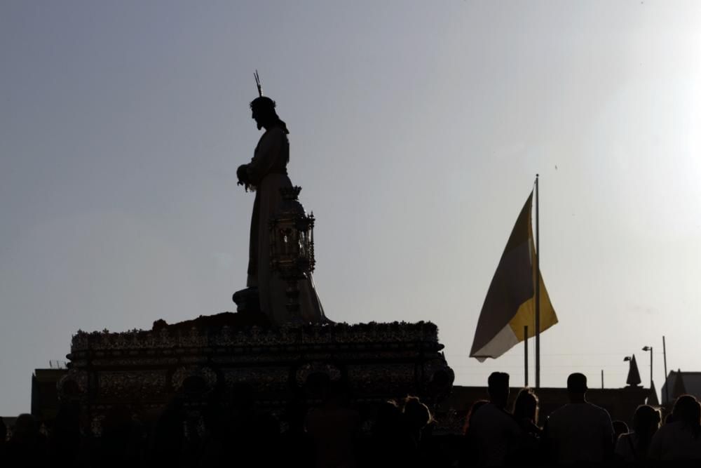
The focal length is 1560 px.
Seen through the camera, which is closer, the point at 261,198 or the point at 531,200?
the point at 261,198

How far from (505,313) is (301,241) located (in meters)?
7.94

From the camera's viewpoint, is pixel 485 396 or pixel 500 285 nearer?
pixel 500 285

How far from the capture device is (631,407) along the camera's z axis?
2000 inches

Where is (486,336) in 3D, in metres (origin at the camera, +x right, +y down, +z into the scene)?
(3.03, 2.28, 34.75)

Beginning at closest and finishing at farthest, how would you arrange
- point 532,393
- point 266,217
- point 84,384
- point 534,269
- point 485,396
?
point 532,393 < point 84,384 < point 266,217 < point 534,269 < point 485,396

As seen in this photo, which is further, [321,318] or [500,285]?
[500,285]

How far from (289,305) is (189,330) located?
3.13m

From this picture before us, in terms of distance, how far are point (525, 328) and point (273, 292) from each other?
8.50m

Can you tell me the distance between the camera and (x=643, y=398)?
51.7 metres

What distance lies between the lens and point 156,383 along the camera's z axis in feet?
82.1

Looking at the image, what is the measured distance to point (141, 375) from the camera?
82.2 ft

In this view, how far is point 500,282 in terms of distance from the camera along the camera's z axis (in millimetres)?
35906

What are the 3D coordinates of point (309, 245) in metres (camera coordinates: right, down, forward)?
(-0.77, 0.21, 29.09)

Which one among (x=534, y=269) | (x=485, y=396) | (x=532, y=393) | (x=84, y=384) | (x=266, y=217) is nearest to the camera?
(x=532, y=393)

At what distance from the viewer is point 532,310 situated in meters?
35.9

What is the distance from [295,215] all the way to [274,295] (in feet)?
5.29

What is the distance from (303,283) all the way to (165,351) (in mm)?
4699

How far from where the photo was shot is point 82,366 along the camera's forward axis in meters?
25.2

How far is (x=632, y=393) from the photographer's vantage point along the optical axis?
168ft

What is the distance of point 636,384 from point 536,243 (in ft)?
62.5

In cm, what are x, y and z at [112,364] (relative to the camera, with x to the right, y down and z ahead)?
(-384, 210, 2514)

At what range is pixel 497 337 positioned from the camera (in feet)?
115
